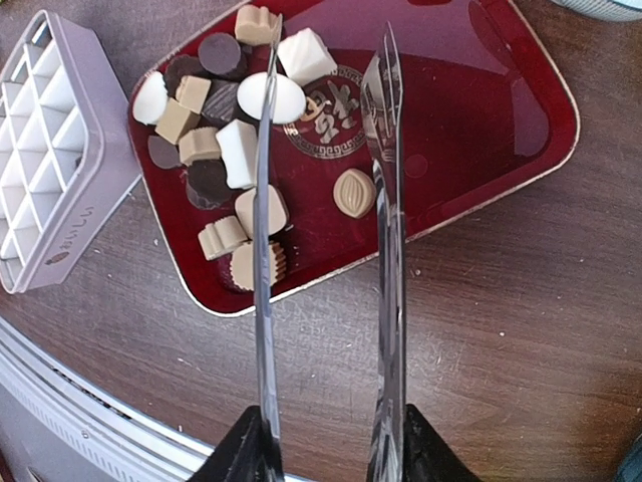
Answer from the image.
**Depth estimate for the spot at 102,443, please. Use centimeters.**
~25.9 centimeters

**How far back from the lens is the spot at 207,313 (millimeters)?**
~212 millimeters

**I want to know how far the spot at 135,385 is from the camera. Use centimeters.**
~23.8 centimeters

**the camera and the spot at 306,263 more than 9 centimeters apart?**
Yep

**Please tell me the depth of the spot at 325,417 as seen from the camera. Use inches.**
~7.9 inches

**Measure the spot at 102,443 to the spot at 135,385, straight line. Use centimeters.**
~12.1 centimeters

